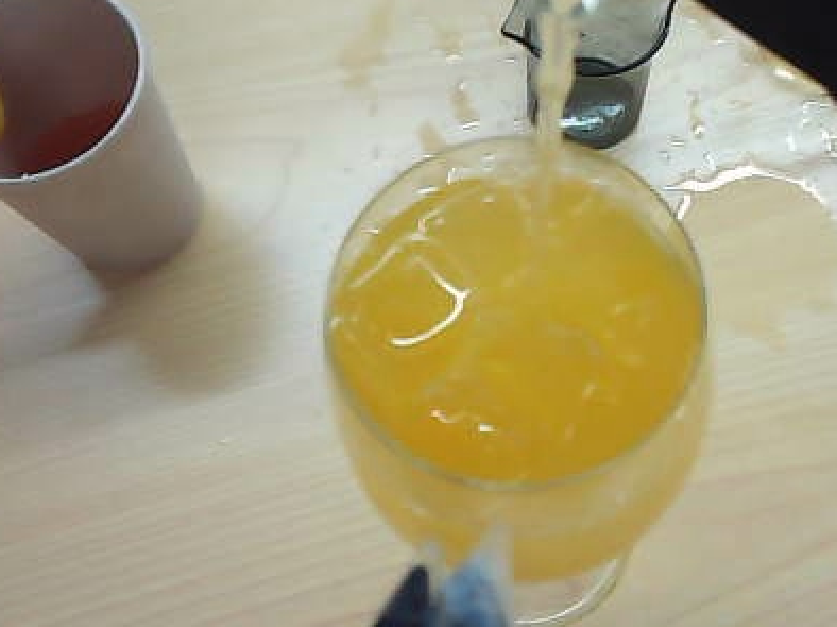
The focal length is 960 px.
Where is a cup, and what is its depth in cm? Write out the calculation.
Location: (86, 160)
Opposite edges: (16, 210), (137, 30)
Apparent size = √((137 − 16)² + (210 − 30)²) = 217 px
Physical size ≈ 7.0 cm
Distance = focal length × physical size / apparent size = 960 × 7.0 / 217 = 31.0 cm
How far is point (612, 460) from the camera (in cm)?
15.6
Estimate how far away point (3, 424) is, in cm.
35.2
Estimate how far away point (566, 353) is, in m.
0.164
